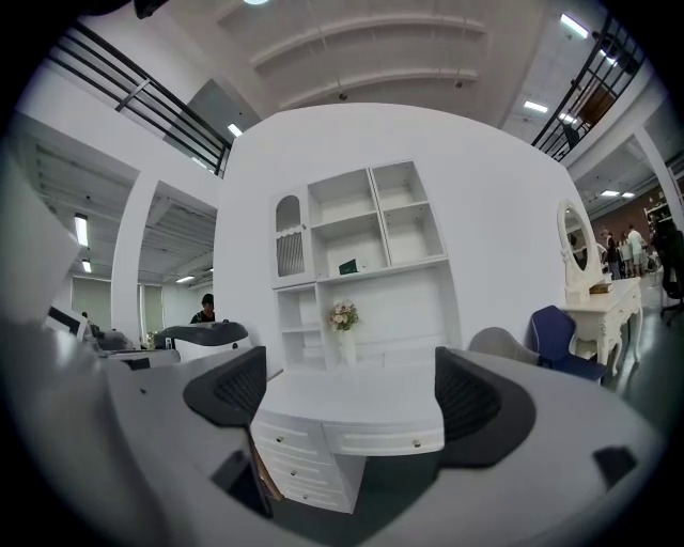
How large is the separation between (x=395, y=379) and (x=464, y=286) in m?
0.70

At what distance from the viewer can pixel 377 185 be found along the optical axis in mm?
1030

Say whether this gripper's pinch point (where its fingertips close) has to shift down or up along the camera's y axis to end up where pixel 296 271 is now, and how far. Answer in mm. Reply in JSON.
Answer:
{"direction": "up", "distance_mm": 58}

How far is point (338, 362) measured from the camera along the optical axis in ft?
2.92

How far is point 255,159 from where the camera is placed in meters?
1.48

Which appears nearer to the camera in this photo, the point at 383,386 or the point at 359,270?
the point at 383,386

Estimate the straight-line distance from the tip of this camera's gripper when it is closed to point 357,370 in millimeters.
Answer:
821

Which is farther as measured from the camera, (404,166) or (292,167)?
(292,167)

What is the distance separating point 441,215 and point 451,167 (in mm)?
450

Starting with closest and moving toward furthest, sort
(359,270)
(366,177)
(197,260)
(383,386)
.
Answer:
(383,386)
(359,270)
(366,177)
(197,260)

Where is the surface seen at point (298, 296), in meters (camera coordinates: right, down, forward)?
(-0.341, 0.172, 1.136)

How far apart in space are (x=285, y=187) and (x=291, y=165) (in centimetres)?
26.0

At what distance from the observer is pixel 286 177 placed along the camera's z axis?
1.30 m

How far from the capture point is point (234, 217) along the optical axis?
1420 millimetres

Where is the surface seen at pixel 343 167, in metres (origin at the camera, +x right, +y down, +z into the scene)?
(-0.018, -0.856, 1.173)

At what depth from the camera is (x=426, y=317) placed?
0.92 metres

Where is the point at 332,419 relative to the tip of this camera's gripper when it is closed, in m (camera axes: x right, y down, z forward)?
(-0.034, 0.420, 0.308)

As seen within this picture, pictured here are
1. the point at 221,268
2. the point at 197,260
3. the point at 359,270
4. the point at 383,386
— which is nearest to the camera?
the point at 383,386

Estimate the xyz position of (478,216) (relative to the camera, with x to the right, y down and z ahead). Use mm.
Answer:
(913, -389, 897)

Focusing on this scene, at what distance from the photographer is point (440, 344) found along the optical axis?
864 millimetres

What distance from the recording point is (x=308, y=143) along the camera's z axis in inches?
51.50

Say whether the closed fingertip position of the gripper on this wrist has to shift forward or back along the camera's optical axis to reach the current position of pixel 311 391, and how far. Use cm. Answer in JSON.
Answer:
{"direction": "forward", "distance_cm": 50.1}

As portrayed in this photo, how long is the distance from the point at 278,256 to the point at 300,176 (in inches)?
31.89

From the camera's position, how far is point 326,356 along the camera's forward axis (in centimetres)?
80.5

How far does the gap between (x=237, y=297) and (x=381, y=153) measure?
173.3cm

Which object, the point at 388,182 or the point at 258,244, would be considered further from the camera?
the point at 258,244

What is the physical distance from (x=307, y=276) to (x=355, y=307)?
1.246ft
